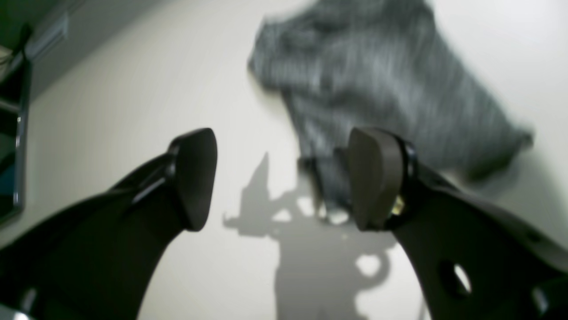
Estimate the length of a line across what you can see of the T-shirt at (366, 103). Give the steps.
Real span ≈ 16.4 cm
Endpoints: (299, 142), (455, 54)
Span in pixels = sqrt((455 - 299)^2 + (142 - 54)^2) = 179 px
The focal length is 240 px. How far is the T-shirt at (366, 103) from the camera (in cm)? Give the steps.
Distance from the camera = focal length * real span / span in pixels = 240 * 16.4 / 179 = 22.0 cm
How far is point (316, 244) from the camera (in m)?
0.235
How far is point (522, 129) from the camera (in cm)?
18.5
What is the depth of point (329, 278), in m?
0.224
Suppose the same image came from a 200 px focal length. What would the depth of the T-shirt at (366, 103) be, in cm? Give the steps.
Distance from the camera = focal length * real span / span in pixels = 200 * 16.4 / 179 = 18.3 cm
